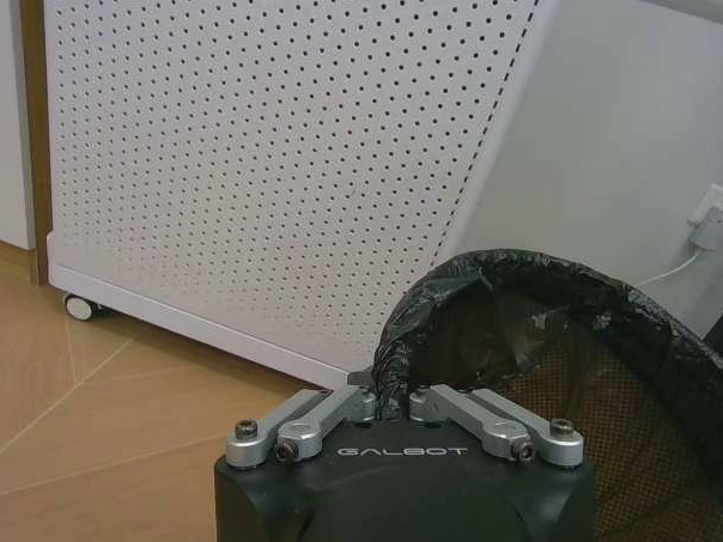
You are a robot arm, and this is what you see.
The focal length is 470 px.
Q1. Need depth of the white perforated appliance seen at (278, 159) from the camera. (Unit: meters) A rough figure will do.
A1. It's roughly 0.55 m from the lens.

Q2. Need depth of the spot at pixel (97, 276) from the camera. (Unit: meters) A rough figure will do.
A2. It's roughly 0.69 m from the lens.

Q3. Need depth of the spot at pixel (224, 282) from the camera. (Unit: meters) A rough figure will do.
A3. It's roughly 0.64 m from the lens.

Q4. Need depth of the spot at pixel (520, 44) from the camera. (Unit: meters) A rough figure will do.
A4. It's roughly 0.46 m from the lens.

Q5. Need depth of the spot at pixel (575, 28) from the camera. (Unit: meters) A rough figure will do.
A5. It's roughly 0.88 m from the lens.

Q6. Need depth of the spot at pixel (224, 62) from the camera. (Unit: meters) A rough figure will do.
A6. It's roughly 0.52 m from the lens.

